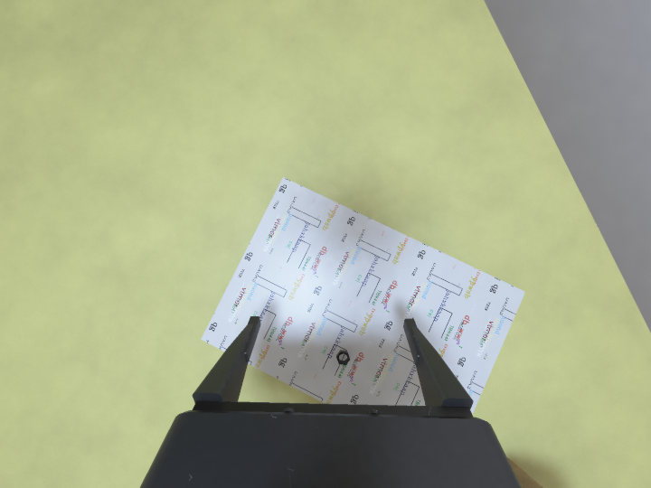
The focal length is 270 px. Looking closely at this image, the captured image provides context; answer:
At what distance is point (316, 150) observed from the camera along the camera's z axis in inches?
9.69

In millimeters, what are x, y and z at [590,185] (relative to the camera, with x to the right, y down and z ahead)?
(508, -112, 511)

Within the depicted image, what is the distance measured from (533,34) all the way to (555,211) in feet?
1.602

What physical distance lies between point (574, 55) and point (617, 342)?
49.5 cm

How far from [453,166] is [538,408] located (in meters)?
0.219

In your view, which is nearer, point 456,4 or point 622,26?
point 456,4

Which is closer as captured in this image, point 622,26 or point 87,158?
point 87,158

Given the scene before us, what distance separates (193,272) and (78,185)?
5.41 inches

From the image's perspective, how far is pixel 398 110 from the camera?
0.248 m

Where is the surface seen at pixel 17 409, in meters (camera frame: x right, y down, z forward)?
(-0.270, 0.145, 0.234)

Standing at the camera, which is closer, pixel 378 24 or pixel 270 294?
pixel 270 294

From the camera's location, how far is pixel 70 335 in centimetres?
23.8

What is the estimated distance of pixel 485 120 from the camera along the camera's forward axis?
0.804 ft

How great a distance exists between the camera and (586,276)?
0.764 ft

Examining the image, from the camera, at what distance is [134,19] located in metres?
0.260

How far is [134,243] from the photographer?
243mm

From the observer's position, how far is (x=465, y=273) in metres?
0.219
